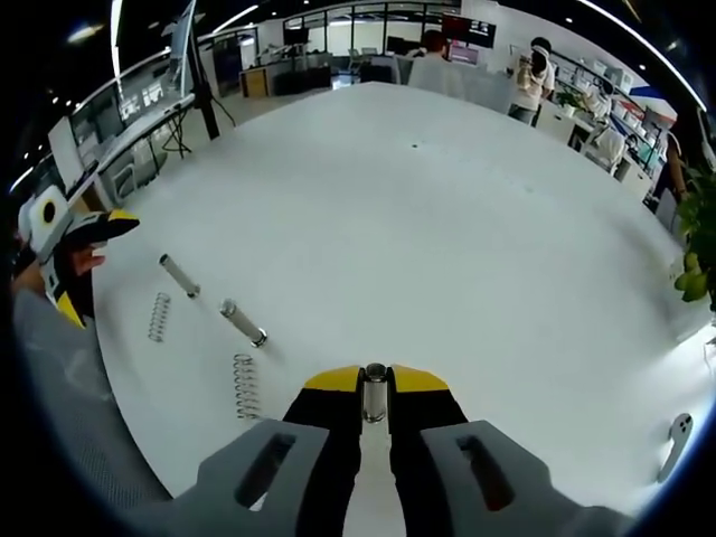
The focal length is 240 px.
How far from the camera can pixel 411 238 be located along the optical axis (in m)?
0.248

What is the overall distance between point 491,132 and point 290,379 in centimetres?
68.5

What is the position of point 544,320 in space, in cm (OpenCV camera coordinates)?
(17.8, 5.6, 18.5)

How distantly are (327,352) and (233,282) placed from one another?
0.121 metres

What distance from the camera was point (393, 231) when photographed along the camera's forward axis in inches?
9.99

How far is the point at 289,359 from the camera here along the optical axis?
0.553 feet

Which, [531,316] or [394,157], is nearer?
[531,316]

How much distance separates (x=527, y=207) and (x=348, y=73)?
5603mm

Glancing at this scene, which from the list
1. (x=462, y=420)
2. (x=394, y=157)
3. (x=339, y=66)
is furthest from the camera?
(x=339, y=66)

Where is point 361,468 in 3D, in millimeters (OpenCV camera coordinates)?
(-4, 140, 119)

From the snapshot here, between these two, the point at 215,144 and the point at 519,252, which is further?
the point at 215,144

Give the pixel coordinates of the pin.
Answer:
(375, 394)

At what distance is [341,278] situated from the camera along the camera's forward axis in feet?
0.709

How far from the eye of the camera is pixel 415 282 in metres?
0.214

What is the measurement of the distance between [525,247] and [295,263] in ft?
0.871

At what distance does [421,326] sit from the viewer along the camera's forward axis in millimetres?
188

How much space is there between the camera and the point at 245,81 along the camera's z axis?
134.04 inches

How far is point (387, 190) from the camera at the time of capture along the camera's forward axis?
0.301m
